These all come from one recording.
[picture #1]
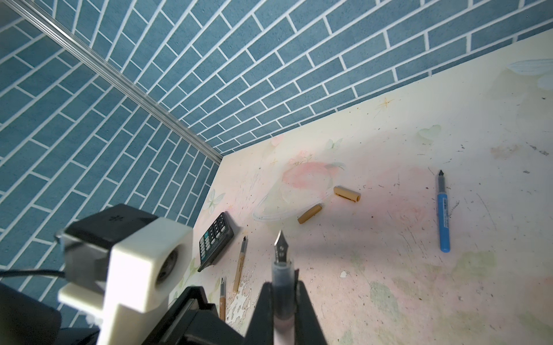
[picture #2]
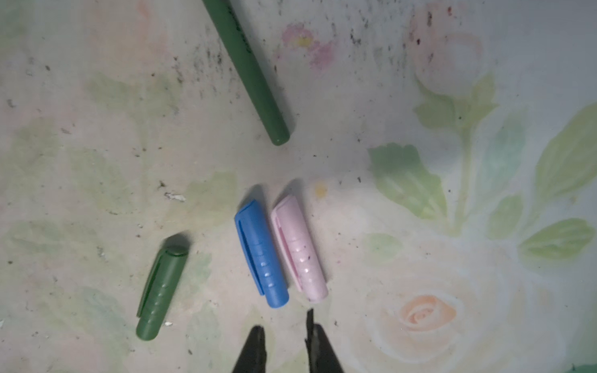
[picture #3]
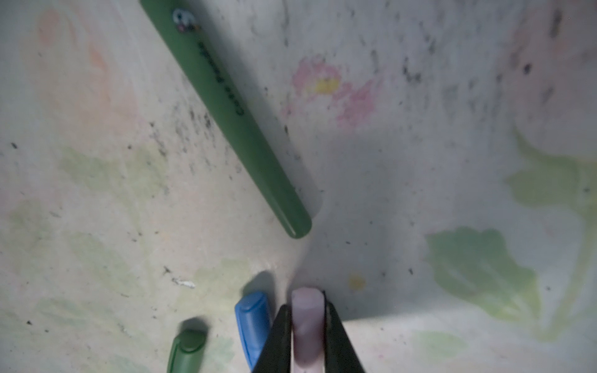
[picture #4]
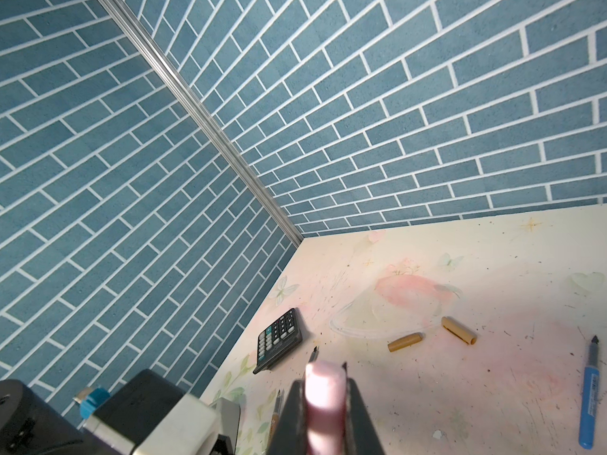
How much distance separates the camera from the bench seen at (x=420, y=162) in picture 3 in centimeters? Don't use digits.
seven centimetres
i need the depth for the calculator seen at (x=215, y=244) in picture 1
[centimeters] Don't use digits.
fifty-four centimetres
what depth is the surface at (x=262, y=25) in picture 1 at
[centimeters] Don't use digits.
forty-three centimetres
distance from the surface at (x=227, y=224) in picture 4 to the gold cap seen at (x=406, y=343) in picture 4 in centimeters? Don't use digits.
sixty centimetres
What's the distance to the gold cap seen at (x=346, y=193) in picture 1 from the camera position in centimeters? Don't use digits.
thirty-nine centimetres
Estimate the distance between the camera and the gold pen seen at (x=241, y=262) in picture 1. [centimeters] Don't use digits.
forty-eight centimetres
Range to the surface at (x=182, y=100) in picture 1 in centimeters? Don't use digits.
sixty-seven centimetres
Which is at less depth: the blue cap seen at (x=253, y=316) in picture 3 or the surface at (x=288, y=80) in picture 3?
the surface at (x=288, y=80) in picture 3
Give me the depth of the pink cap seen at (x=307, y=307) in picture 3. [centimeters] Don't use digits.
eight centimetres
